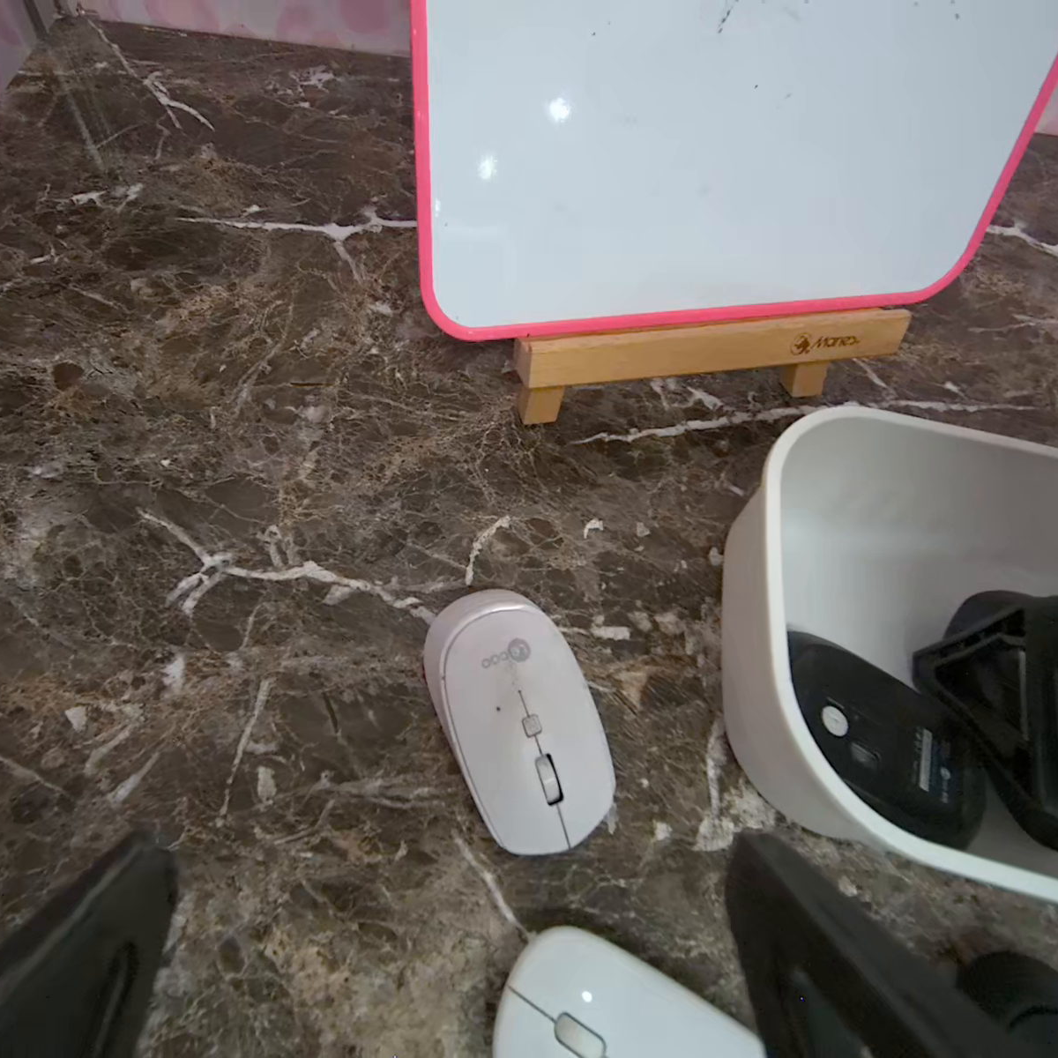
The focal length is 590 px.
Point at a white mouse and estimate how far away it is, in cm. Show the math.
Location: (507, 685)
Edge pixels: (453, 749), (589, 690)
Span in the image = √((589 − 453)² + (749 − 690)²) = 148 px
Real span ≈ 5.7 cm
Depth = focal length × real span / span in the image = 590 × 5.7 / 148 = 22.7 cm
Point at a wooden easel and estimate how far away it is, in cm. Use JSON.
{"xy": [795, 343], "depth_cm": 28.1}
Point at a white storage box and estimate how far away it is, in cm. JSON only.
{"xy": [901, 512], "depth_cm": 28.3}
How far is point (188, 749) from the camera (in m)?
0.237
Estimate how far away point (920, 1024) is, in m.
0.064
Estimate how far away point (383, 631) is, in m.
0.263
